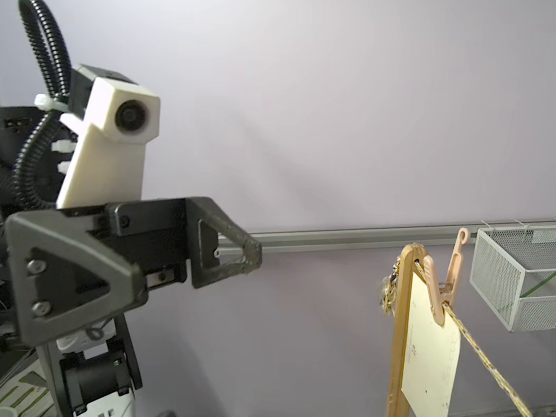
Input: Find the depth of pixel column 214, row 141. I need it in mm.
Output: Pixel column 214, row 141 sits about 588 mm away.
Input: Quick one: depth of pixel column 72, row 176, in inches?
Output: 9.6 in.
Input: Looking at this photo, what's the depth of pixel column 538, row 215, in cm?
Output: About 57.2 cm from the camera.
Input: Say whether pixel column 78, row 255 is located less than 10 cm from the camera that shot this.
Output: no
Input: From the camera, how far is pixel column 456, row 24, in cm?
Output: About 51.6 cm.
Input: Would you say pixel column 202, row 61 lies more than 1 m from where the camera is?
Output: no
